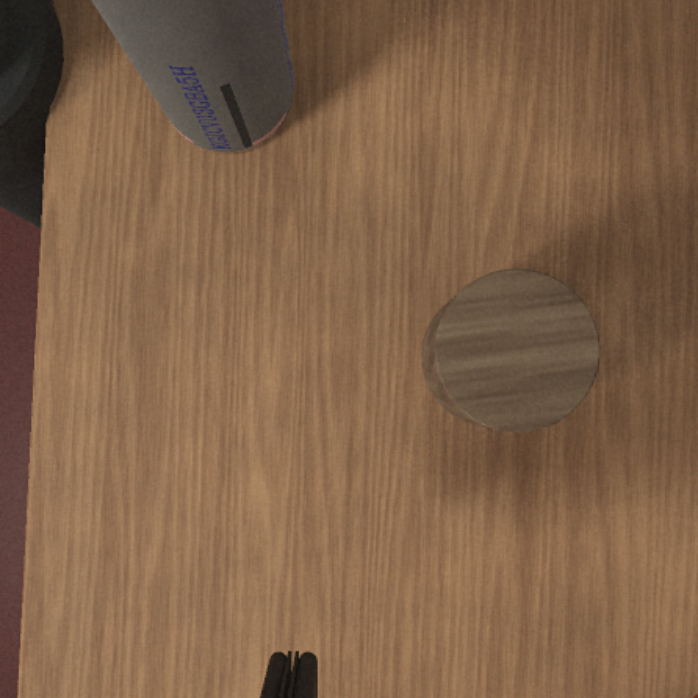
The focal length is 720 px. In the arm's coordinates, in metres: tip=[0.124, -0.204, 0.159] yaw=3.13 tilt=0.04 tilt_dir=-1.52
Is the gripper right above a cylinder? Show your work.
Cylinder: pixel (512, 351)
Where the gripper would land: (321, 534)
Gap right in the image ≈ 0.066 m
Gap up in the image ≈ 0.069 m
Image right, in the arm's axes = (cos(yaw), sin(yaw)) = (cos(3.13), sin(3.13)) = (-1.000, 0.012)
Image up, in the arm's axes = (-sin(yaw), cos(yaw)) = (-0.012, -1.000)
Move = gap right × image right + gap up × image up = 0.066 × (-1.000, 0.012) + 0.069 × (-0.012, -1.000) = (-0.067, -0.068) m
Target = tip + move = (0.124, -0.204) + (-0.067, -0.068) = (0.057, -0.272) m
Length of the move = √((-0.067)² + (-0.068)²) = 0.095 m
Lined up (within 0.02 m)? 0.095 ≥ 0.02, so no
